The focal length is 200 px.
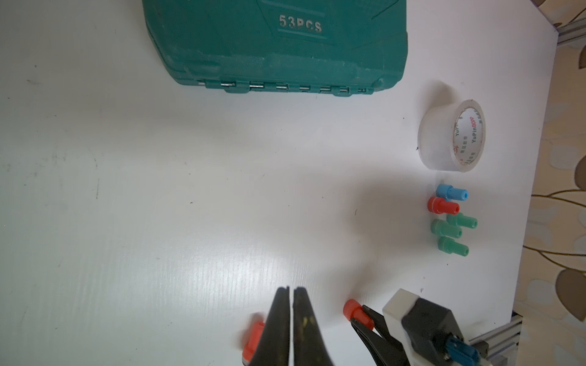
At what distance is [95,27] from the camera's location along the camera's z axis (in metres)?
0.16

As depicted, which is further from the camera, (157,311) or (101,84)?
(157,311)

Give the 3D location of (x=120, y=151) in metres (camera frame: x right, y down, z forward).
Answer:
(-0.143, -0.025, 0.169)

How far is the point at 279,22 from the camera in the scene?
0.528ft

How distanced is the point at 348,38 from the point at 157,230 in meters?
0.24

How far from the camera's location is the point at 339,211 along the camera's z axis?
26.9 cm

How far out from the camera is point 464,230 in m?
0.40

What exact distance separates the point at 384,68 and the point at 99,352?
1.182 ft

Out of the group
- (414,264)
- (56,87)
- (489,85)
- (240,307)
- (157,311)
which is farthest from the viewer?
(489,85)

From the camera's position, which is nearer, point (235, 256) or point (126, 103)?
point (126, 103)

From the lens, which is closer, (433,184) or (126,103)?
(126,103)

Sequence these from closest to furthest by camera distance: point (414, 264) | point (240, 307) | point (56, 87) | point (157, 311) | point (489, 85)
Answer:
point (56, 87)
point (157, 311)
point (240, 307)
point (414, 264)
point (489, 85)

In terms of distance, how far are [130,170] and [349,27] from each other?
0.746 ft

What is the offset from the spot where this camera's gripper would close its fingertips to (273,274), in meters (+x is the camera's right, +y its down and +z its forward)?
(-0.021, 0.050, 0.143)

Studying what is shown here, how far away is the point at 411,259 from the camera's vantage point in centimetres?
34.2

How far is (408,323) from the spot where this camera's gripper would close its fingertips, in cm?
14.4

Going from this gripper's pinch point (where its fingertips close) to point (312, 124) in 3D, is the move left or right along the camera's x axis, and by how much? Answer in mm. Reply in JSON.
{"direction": "right", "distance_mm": 24}

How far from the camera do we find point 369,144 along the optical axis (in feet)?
0.92

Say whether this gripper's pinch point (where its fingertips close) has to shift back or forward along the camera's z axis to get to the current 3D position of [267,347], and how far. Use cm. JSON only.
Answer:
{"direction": "back", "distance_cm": 3.3}

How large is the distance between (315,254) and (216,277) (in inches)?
4.65

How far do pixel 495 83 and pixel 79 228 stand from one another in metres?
0.66

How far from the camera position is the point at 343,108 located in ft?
0.85

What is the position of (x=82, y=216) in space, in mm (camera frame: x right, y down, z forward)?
(-168, 25, 163)

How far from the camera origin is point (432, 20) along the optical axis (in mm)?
311

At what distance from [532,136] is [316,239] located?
0.63m

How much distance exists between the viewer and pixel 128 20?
164 mm

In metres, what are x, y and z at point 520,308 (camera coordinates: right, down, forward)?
(0.653, 0.337, 0.582)
